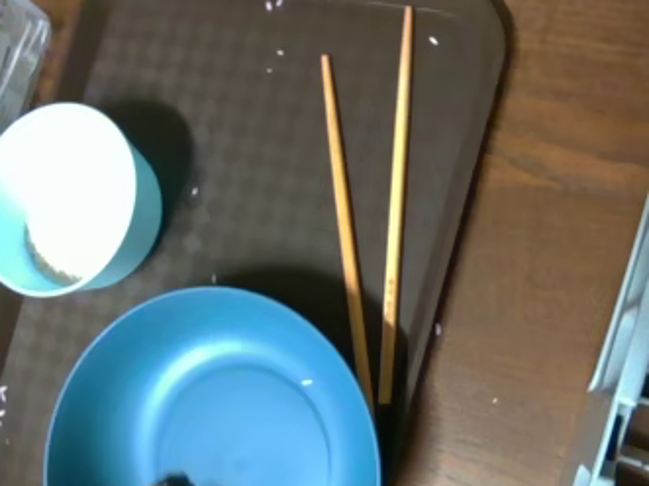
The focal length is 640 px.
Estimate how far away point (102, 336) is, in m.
0.363
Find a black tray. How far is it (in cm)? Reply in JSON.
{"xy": [195, 51], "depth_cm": 42.2}
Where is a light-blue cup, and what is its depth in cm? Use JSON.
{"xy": [69, 198], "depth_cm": 41.9}
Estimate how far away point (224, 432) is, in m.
0.388
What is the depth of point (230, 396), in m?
0.389
